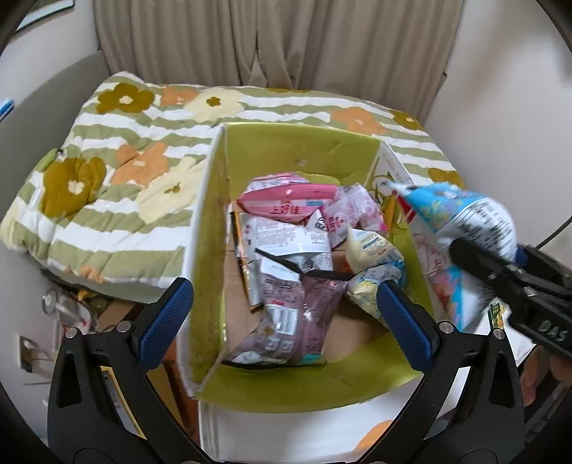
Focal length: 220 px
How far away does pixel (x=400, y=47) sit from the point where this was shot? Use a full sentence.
From where the picture was taken, pixel (x=400, y=47) is about 0.828 meters away.

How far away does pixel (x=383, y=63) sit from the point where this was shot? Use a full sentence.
From where the picture was taken, pixel (x=383, y=63) is about 0.925 meters away.

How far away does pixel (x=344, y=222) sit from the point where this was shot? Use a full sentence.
From where the picture was taken, pixel (x=344, y=222) is about 0.274 meters away.

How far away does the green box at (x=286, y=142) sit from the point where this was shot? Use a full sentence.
From where the picture was taken, the green box at (x=286, y=142) is about 0.286 meters away.

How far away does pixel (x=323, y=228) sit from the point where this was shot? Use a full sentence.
From where the picture was taken, pixel (x=323, y=228) is about 0.246 meters away.

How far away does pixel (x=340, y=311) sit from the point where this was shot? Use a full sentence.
From where the picture was taken, pixel (x=340, y=311) is about 0.249 meters away.

